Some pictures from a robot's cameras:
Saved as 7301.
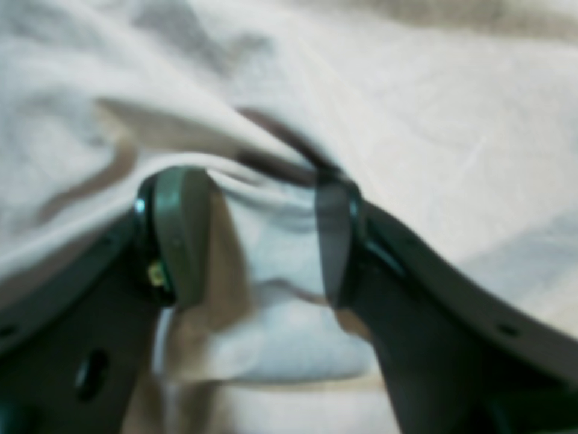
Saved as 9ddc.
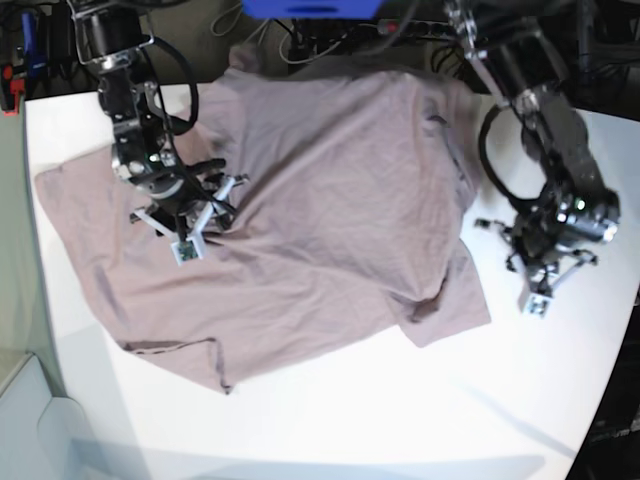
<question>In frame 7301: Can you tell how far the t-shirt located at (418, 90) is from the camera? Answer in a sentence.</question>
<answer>The distance between the lens and the t-shirt located at (418, 90) is 5.2 inches.</answer>
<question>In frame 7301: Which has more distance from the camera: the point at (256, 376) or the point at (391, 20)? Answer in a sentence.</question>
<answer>Of the point at (391, 20) and the point at (256, 376), the one farther from the camera is the point at (391, 20).</answer>
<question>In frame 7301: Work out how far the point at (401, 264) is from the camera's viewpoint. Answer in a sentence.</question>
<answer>Relative to the camera, the point at (401, 264) sits at a depth of 3.0 inches.</answer>
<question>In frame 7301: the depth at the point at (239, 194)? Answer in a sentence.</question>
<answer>The z-distance from the camera to the point at (239, 194) is 4.3 inches.</answer>
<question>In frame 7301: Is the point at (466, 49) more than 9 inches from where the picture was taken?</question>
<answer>no</answer>
